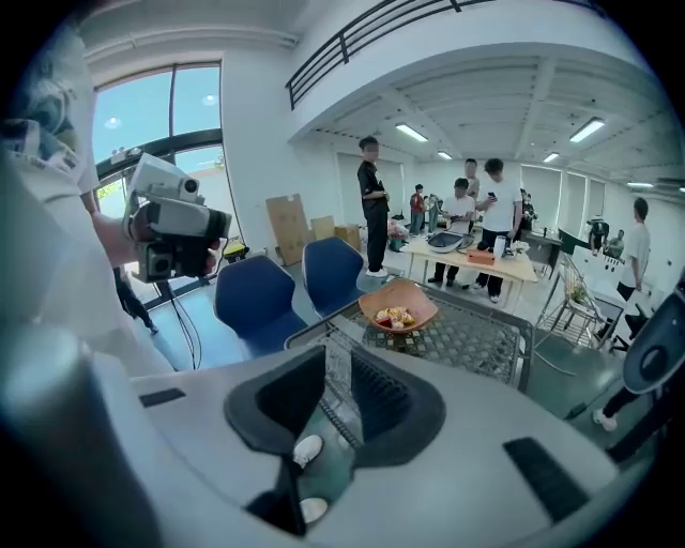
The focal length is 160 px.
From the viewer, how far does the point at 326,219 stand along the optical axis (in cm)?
369.4

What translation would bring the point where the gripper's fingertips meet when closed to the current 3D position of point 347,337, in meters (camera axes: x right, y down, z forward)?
(0.026, 0.159, 0.386)

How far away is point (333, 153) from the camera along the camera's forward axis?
3333 millimetres

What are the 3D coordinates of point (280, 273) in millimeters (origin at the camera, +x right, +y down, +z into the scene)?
(-347, 13, 896)

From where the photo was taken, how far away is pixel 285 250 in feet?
9.98

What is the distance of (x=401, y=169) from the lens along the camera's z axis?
5154 millimetres

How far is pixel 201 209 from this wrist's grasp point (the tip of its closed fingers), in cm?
16.0

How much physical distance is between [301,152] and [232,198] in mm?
1654

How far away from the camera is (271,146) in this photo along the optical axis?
2.44m

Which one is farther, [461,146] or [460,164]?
[460,164]

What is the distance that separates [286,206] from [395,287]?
112.03 inches

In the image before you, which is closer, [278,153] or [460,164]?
[278,153]

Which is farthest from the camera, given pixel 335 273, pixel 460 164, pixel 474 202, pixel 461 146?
pixel 460 164

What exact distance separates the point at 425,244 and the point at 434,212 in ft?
12.20

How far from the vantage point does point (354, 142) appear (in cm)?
358.2

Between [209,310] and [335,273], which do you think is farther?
[209,310]

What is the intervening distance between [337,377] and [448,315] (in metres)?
0.44

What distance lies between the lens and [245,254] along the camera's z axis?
253.5 cm

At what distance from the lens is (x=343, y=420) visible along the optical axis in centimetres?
27.1

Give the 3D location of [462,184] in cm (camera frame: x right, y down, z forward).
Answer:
(154.4, -110.2, 162.5)

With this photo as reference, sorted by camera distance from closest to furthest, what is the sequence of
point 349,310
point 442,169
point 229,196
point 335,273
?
point 349,310 < point 335,273 < point 229,196 < point 442,169

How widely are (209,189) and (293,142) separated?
186.1 centimetres

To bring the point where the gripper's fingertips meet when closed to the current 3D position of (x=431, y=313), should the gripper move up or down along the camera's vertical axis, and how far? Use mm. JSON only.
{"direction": "down", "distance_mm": 67}

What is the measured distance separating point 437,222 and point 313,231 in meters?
4.08

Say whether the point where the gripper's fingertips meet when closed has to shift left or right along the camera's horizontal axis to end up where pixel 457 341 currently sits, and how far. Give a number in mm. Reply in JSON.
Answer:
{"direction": "right", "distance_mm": 360}

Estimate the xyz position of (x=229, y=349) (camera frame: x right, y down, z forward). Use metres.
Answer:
(-1.258, 0.882, 1.504)

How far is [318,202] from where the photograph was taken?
3471 millimetres
